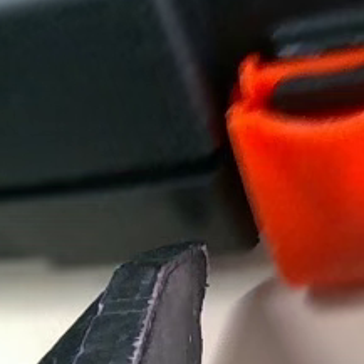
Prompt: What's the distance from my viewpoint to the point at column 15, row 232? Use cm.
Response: 11.7

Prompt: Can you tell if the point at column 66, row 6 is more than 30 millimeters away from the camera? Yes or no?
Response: yes

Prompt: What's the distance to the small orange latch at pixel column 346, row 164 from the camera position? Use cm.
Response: 8.2

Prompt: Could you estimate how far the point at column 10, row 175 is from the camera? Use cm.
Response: 10.3

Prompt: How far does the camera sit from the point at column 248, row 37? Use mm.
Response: 91

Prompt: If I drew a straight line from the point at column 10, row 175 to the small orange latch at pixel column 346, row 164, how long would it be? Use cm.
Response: 5.0

